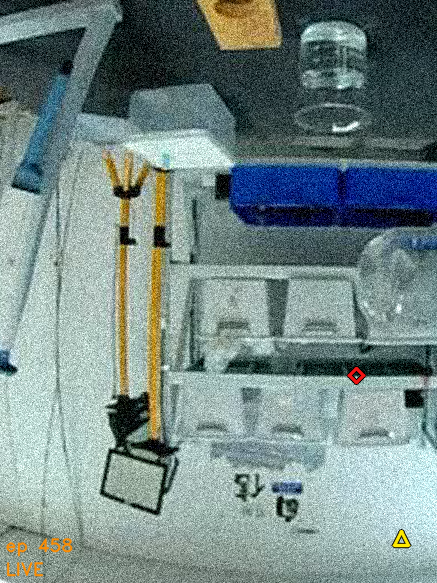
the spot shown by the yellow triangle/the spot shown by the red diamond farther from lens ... the spot shown by the yellow triangle
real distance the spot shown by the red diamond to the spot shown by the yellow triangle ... 122 cm
